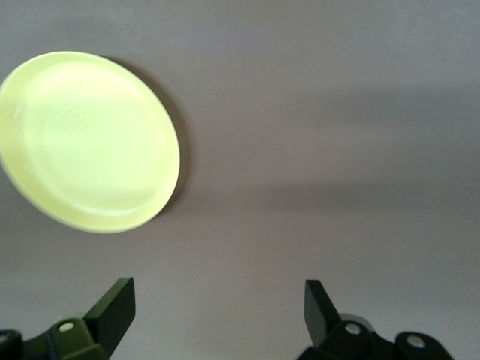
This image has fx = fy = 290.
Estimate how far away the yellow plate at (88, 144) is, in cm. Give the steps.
Real span ≈ 18.6 cm
Edges: (89, 54), (89, 230)
Span in pixels = 230 − 54 = 176 px
Distance from the camera = focal length × real span ÷ span in pixels = 290 × 18.6 ÷ 176 = 30.6 cm
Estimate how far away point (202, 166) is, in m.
0.309
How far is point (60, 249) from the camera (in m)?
0.362
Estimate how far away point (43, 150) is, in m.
0.306
